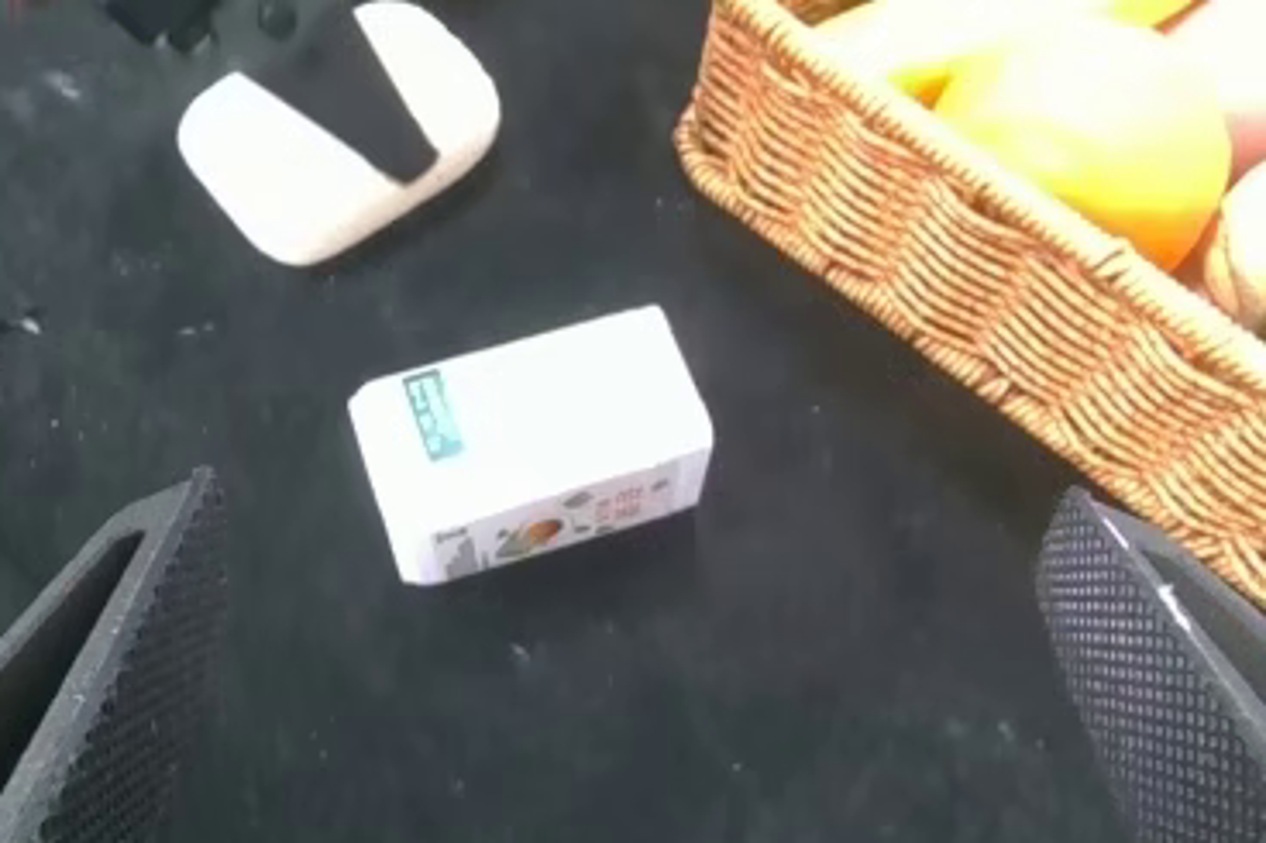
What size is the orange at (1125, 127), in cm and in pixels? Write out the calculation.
True size ≈ 6.4 cm
Edges: (1006, 49), (1222, 190)
Apparent size = √((1222 − 1006)² + (190 − 49)²) = 258 px
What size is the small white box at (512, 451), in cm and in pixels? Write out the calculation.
True size ≈ 8.1 cm
Edges: (375, 490), (699, 399)
Apparent size = √((699 − 375)² + (490 − 399)²) = 337 px
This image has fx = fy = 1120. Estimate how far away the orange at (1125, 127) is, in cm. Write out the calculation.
Distance = focal length × true size / apparent size = 1120 × 6.4 / 258 = 27.8 cm
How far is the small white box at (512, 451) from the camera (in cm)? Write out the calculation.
Distance = focal length × true size / apparent size = 1120 × 8.1 / 337 = 26.9 cm
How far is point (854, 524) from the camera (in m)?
0.302
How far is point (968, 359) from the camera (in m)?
0.316
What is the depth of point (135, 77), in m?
0.352
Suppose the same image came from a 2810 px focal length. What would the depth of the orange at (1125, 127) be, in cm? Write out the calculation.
Distance = focal length × true size / apparent size = 2810 × 6.4 / 258 = 69.7 cm
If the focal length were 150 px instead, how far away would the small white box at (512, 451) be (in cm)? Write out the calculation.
Distance = focal length × true size / apparent size = 150 × 8.1 / 337 = 3.6 cm
